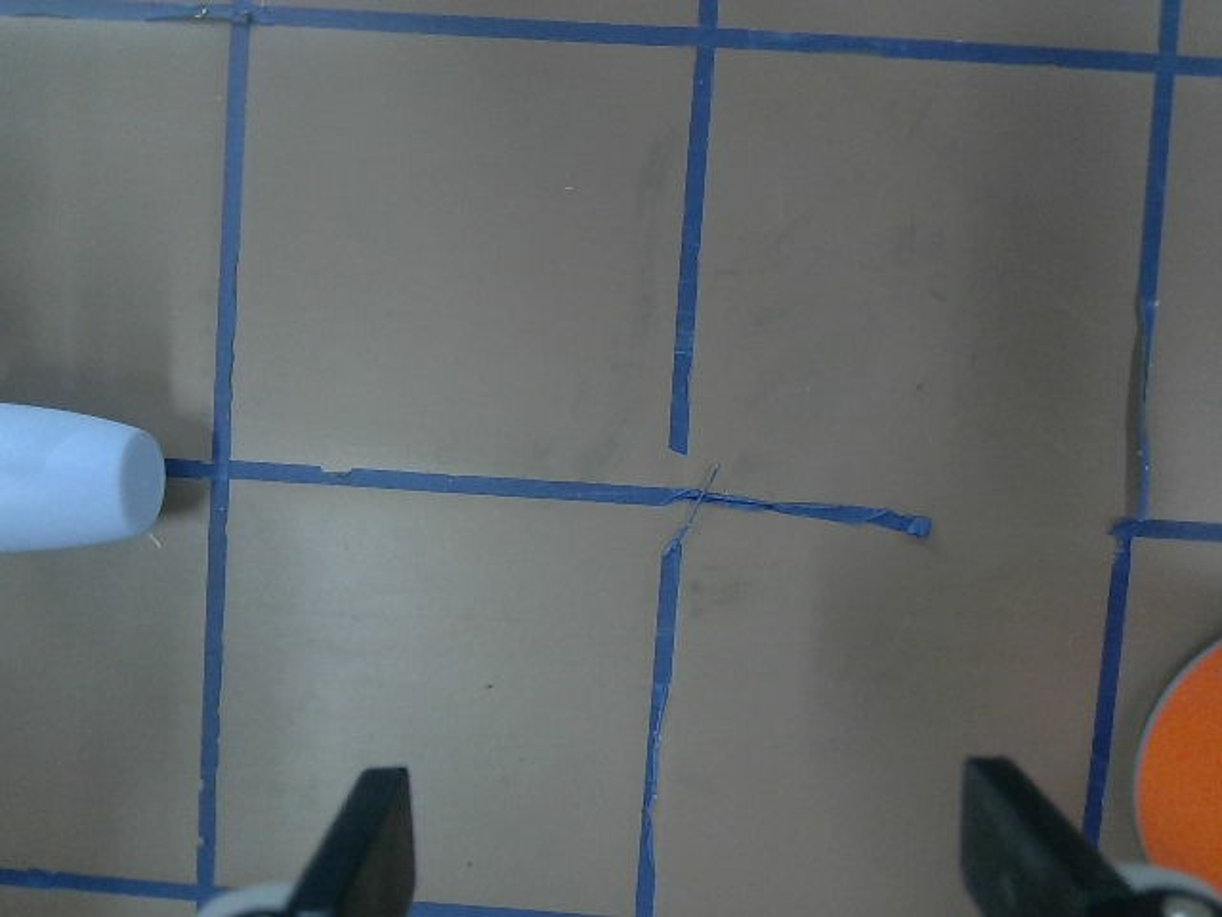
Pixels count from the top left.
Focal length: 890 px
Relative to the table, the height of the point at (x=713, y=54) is zero centimetres.
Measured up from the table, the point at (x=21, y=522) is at six centimetres.
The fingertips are thirty-one centimetres off the table.
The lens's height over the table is forty-seven centimetres.
